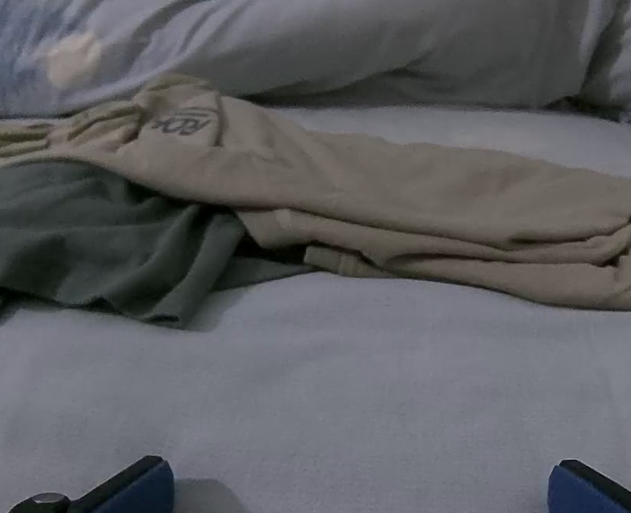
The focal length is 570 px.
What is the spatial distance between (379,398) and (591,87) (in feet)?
2.39

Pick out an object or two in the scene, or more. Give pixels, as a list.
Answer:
- beige garment (446, 205)

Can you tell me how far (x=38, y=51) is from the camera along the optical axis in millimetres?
637

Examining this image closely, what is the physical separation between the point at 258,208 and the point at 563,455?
0.17 metres

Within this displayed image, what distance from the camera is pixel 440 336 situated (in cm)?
20.1

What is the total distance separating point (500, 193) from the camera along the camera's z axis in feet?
1.02

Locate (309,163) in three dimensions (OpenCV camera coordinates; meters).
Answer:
(-0.004, -0.053, 0.326)

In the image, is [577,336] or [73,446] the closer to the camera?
[73,446]

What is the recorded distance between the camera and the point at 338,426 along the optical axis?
15.9 cm

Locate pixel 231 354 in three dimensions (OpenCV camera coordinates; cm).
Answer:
(-2.8, 3.2, 18.9)

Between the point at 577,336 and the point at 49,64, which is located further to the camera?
the point at 49,64

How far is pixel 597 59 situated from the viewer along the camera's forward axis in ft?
2.32

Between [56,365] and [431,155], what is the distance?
0.911 feet

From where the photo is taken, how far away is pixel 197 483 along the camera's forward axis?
0.14m

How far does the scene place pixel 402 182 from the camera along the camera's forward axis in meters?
0.32

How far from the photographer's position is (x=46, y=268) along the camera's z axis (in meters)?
0.22

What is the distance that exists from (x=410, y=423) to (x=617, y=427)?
6.5 centimetres
